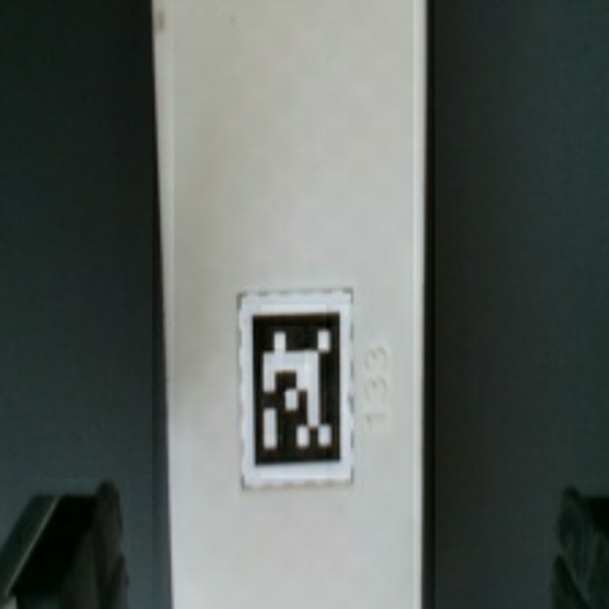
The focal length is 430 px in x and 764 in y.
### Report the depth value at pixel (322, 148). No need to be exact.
Approx. 9 cm

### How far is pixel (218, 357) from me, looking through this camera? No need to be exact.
Approx. 10 cm

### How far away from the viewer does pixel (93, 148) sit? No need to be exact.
Approx. 12 cm

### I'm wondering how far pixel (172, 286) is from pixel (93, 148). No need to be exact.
Approx. 5 cm

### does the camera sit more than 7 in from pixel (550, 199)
Nope

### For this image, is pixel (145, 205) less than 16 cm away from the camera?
Yep

